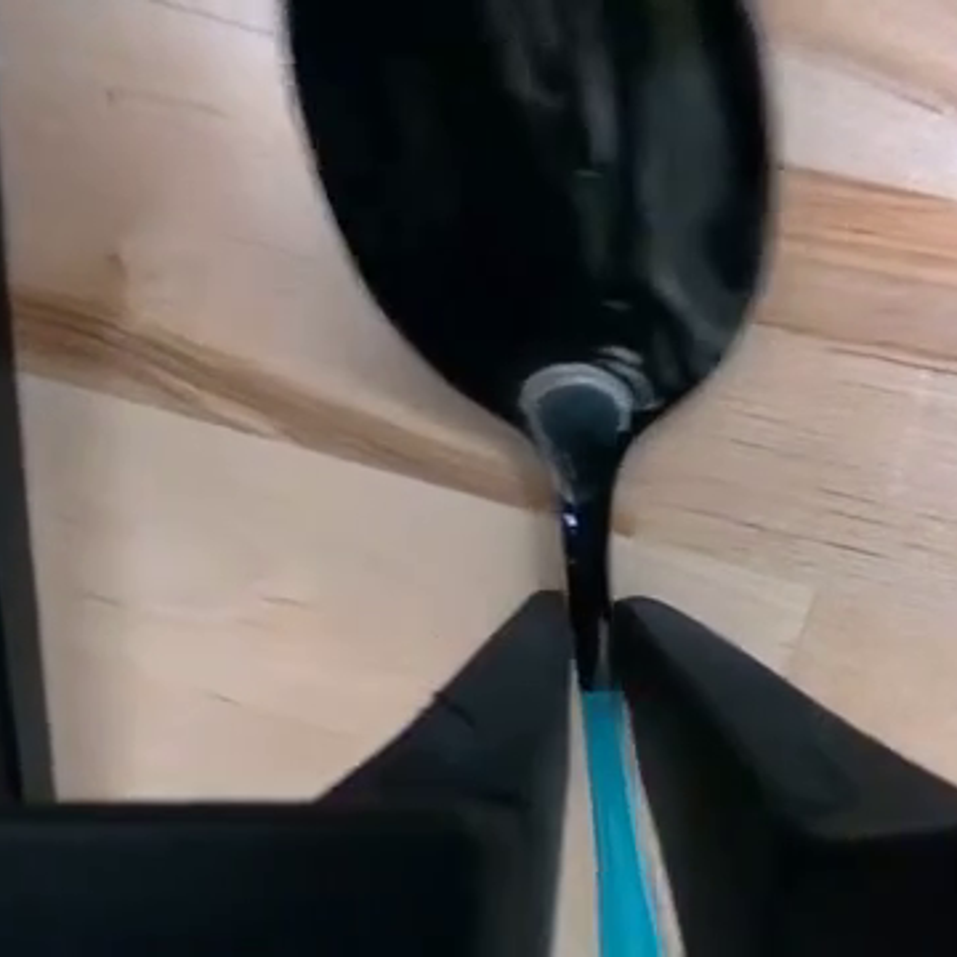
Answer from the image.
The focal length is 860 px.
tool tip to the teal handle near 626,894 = 0.035 m
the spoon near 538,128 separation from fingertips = 0.061 m
